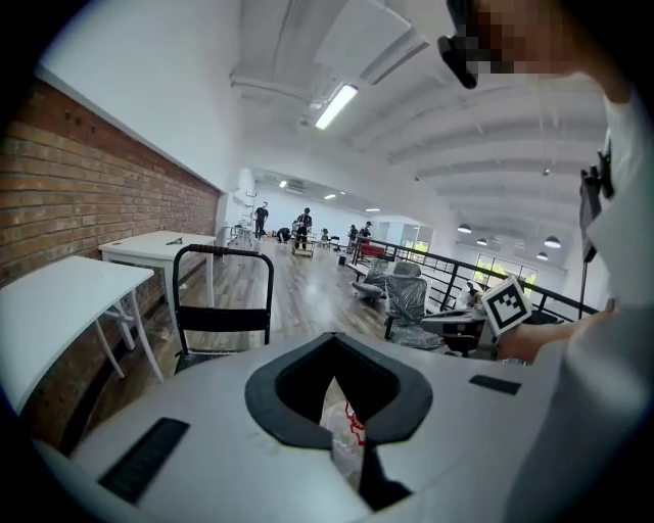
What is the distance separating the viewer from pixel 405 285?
162.3cm

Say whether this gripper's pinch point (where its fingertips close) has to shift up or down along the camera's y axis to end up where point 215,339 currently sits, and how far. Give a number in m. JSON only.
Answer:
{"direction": "down", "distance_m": 0.598}

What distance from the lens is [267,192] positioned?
4787mm

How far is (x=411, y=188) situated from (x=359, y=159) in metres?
2.051

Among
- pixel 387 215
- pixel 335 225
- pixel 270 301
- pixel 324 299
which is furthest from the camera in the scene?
pixel 335 225

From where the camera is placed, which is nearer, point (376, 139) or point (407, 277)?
point (407, 277)

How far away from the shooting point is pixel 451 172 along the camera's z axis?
3.317 m

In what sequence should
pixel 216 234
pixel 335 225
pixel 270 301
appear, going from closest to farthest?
pixel 270 301 < pixel 216 234 < pixel 335 225

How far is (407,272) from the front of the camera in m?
1.675

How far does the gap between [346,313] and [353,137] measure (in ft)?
13.026

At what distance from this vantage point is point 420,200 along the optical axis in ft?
15.413

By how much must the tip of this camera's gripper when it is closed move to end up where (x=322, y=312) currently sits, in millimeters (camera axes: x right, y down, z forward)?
(-97, 602, 1765)

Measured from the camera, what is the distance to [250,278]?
2.368 meters

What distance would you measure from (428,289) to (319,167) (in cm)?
346.6

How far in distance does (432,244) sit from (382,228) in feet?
6.390

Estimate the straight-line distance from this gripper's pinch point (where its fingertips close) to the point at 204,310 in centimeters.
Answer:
84.0

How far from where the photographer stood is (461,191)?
3.947 metres

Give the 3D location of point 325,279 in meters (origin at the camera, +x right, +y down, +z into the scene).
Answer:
(-0.084, 0.404, 3.167)

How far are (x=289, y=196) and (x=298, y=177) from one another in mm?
1836

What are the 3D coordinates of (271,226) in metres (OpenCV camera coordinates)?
(-2.024, -1.174, 5.114)

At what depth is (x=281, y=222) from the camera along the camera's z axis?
16.949 feet

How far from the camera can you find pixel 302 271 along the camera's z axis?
11.099 ft

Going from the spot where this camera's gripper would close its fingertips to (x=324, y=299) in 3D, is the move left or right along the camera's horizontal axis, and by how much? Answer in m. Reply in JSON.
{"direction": "left", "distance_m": 0.083}

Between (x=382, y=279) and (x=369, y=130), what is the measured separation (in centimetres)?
325.4

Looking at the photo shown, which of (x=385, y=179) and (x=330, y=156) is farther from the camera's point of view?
(x=385, y=179)

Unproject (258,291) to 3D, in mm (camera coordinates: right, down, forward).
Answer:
(-996, 444, 2016)

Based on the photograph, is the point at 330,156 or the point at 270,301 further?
the point at 330,156
